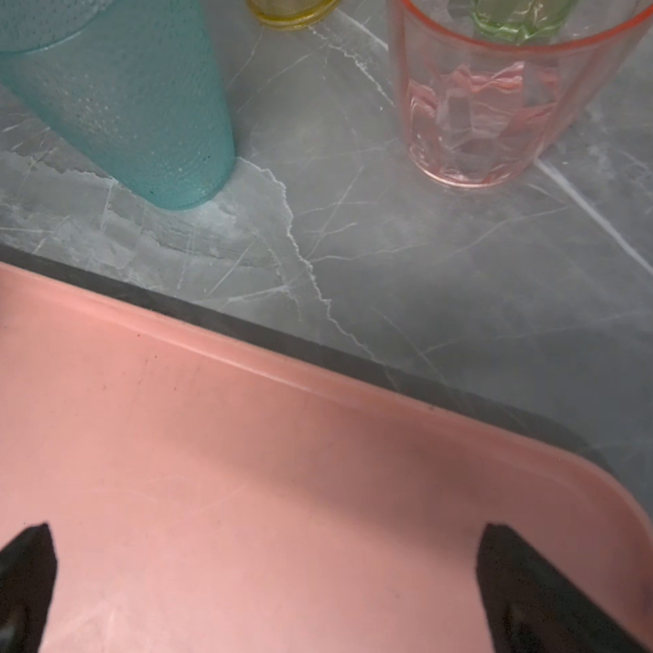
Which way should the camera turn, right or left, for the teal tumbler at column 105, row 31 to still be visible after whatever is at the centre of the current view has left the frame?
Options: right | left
left
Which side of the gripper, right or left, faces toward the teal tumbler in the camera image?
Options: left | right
left
